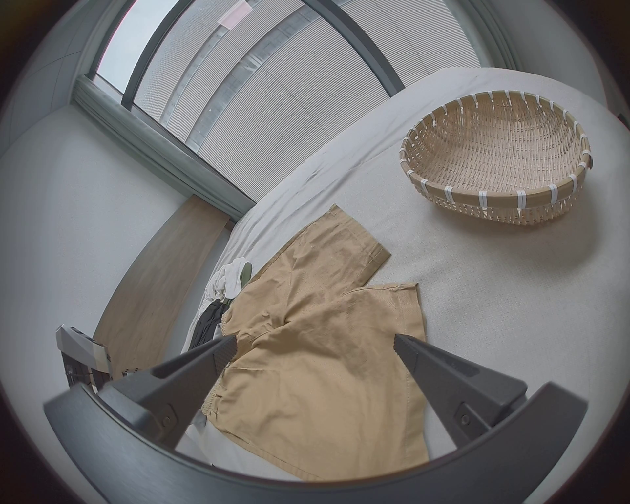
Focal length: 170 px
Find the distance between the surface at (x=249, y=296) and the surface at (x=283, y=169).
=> 110.1 cm
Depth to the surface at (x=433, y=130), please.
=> 22.1 cm
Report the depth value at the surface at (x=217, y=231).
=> 125.1 cm
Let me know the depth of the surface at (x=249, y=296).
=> 41.2 cm
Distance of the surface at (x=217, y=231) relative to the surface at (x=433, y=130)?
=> 143.4 cm
